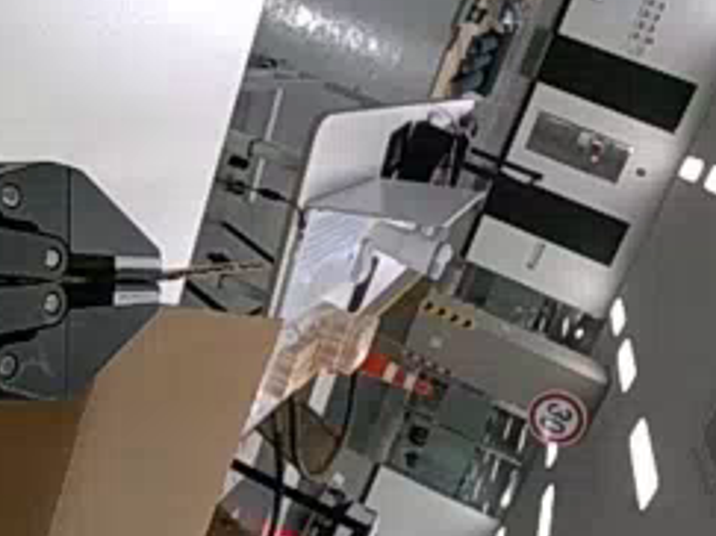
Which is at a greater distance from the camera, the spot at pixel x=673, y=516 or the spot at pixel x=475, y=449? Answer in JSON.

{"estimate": "spot at pixel x=475, y=449"}

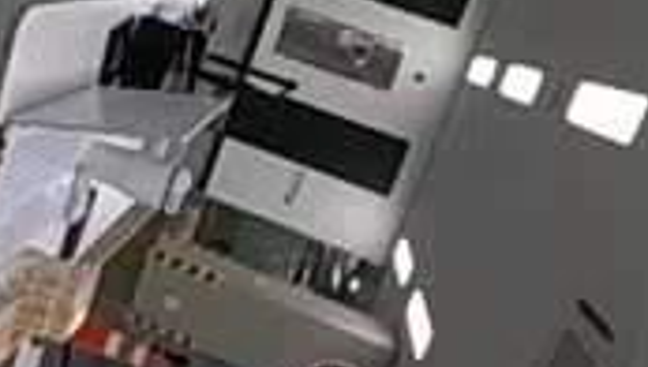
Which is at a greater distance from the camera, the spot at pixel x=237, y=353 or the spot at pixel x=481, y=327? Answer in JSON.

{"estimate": "spot at pixel x=237, y=353"}

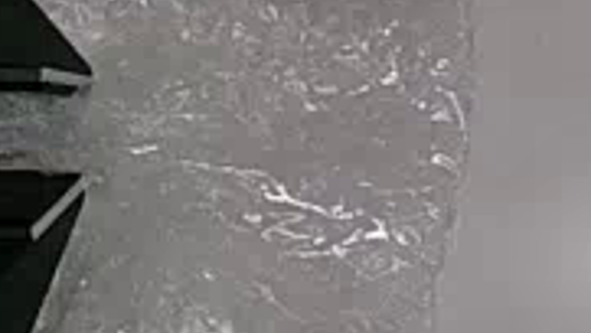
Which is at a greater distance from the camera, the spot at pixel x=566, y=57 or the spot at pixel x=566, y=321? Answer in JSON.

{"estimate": "spot at pixel x=566, y=57"}

